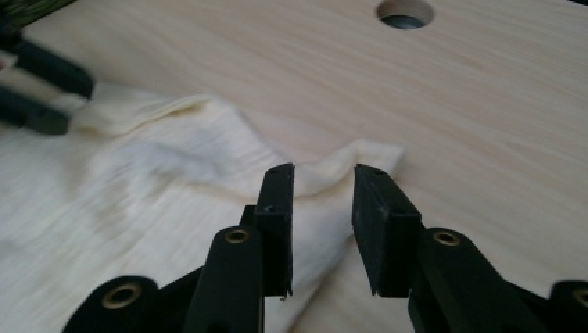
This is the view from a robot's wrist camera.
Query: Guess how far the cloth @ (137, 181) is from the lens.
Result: Estimated at 193 mm.
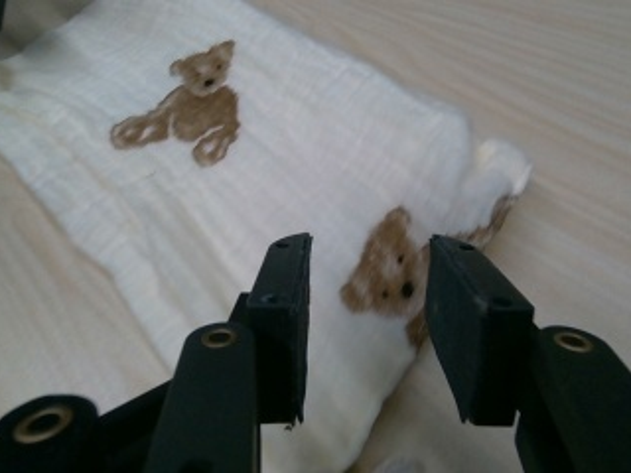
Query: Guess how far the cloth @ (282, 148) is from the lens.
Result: Estimated at 196 mm.
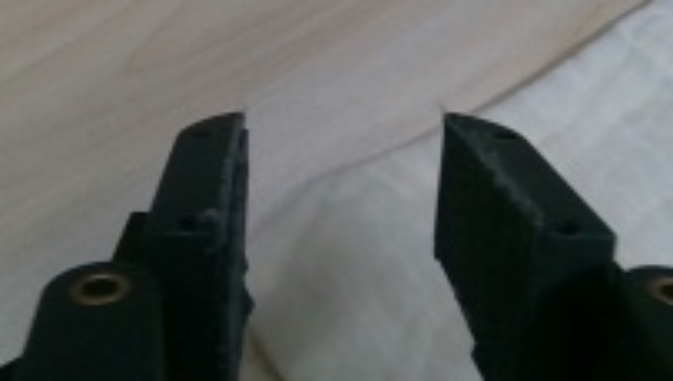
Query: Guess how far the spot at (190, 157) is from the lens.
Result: Estimated at 90 mm.
